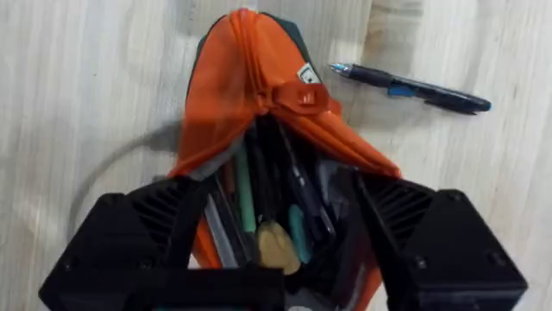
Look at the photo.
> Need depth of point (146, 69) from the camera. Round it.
24 centimeters.
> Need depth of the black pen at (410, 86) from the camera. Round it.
26 centimeters.
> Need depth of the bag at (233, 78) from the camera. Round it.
20 centimeters.
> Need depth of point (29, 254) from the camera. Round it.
24 centimeters.
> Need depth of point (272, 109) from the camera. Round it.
19 centimeters.
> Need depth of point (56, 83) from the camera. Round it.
23 centimeters.
